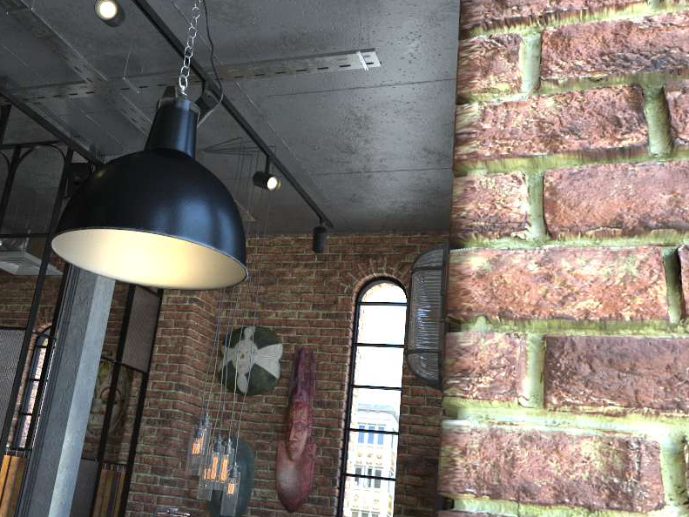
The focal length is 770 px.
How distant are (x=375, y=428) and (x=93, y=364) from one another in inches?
81.2

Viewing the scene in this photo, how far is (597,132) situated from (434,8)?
2793 millimetres

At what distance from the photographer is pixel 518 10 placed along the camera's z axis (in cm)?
67

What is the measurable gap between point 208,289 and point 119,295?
4.43 m

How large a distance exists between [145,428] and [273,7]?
3417 mm

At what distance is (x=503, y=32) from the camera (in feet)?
2.24

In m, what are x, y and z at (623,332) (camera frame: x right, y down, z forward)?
(0.20, 0.05, 0.57)

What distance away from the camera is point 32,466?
4.36 meters

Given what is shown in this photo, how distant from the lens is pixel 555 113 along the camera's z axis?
0.63 meters

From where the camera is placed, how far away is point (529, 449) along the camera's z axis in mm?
554

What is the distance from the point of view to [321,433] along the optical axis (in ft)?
18.1

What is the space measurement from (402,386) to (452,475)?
16.3 ft

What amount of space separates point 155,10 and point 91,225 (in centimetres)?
192

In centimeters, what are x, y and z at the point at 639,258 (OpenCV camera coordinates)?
(21, 0, 57)

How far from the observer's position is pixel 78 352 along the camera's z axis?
4.53m

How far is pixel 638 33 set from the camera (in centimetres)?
63

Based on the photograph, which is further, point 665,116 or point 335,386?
point 335,386

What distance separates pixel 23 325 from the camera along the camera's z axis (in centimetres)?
658

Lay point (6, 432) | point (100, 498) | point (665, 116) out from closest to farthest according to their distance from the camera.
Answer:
point (665, 116) → point (6, 432) → point (100, 498)

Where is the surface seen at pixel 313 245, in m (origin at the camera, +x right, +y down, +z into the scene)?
(-0.21, -0.09, 5.19)

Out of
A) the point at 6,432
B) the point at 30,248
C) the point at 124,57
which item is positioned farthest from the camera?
the point at 30,248

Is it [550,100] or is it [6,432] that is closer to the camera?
[550,100]

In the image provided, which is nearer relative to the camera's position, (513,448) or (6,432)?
(513,448)
